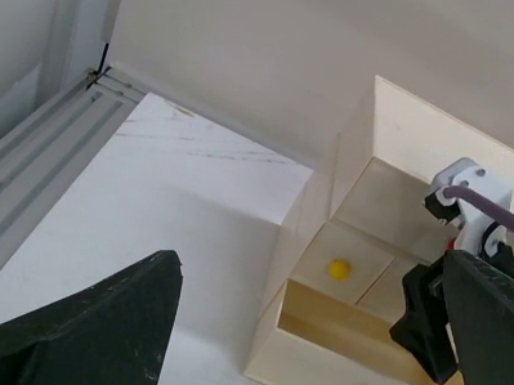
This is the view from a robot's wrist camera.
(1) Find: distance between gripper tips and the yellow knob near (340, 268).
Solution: 0.324 m
